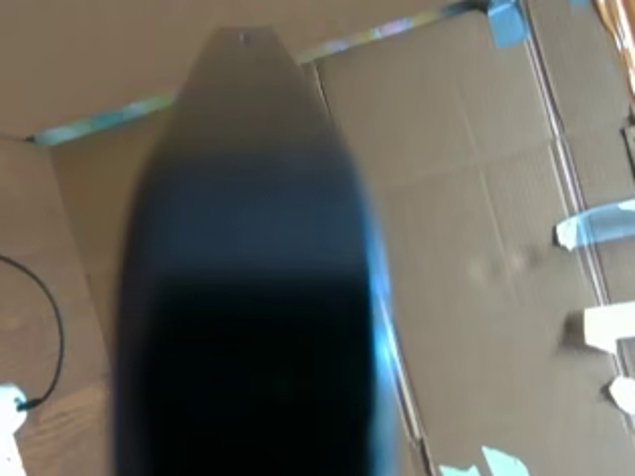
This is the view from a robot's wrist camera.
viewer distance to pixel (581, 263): 98 cm
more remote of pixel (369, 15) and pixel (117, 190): pixel (117, 190)
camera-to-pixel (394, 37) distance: 98 cm
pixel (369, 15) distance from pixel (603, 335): 56 cm
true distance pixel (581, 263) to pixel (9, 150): 84 cm
